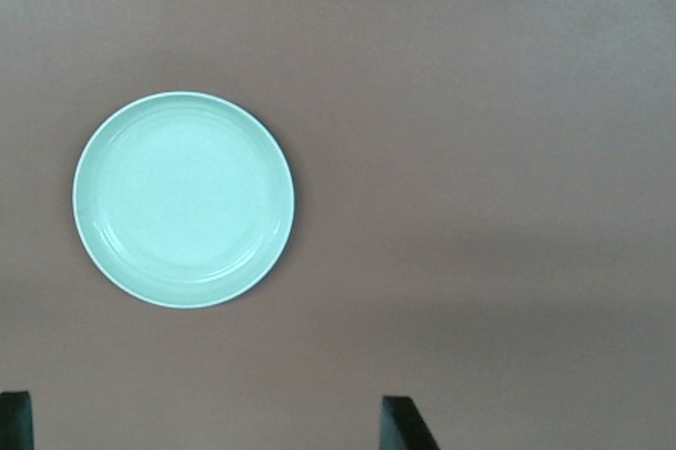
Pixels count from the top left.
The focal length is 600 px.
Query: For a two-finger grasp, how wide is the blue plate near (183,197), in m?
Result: ~0.197 metres
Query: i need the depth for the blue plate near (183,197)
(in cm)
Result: ~55.2 centimetres
